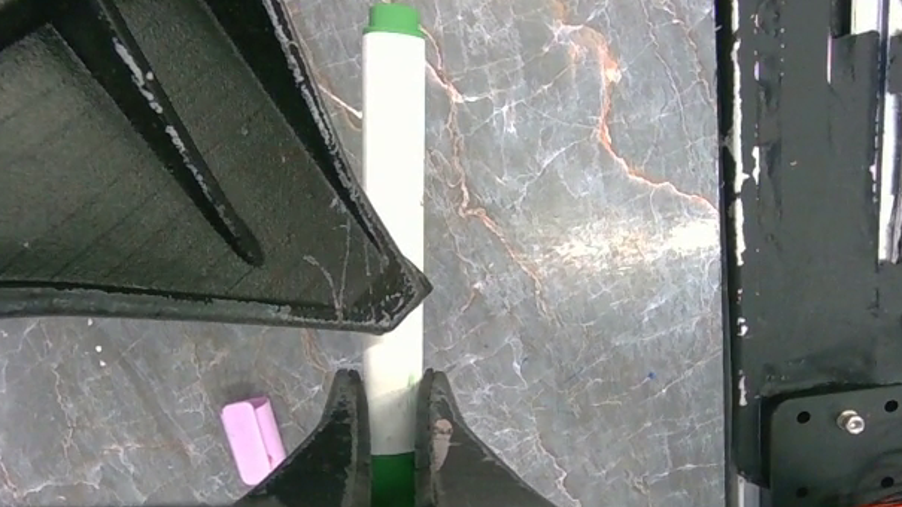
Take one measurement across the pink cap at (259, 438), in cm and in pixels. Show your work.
Actual size ≈ 2.2 cm
Opposite edges: (231, 448), (278, 433)
Apparent size = √((278 − 231)² + (448 − 433)²) = 49 px
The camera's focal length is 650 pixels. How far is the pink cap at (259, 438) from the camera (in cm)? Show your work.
Depth = focal length × actual size ÷ apparent size = 650 × 2.2 ÷ 49 = 29.2 cm
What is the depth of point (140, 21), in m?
0.09
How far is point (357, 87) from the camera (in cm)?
27.0
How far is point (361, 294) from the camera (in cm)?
12.2
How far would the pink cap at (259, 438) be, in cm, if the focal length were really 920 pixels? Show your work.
Depth = focal length × actual size ÷ apparent size = 920 × 2.2 ÷ 49 = 41.3 cm
